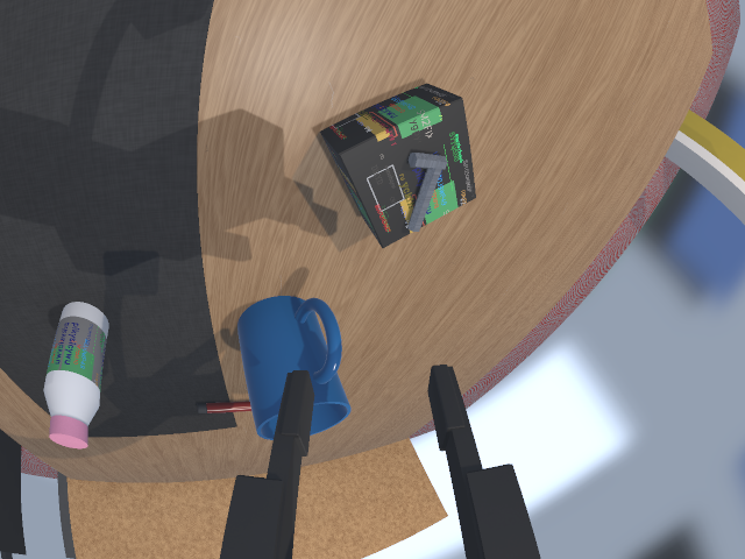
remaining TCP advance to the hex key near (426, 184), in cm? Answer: about 7.3 cm
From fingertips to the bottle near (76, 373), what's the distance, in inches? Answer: about 7.8 in
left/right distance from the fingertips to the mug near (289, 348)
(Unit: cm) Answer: 5.8 cm left
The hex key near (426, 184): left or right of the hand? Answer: right
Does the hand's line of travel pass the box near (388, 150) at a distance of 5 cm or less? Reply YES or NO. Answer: NO
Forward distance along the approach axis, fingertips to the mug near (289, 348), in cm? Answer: about 6.3 cm
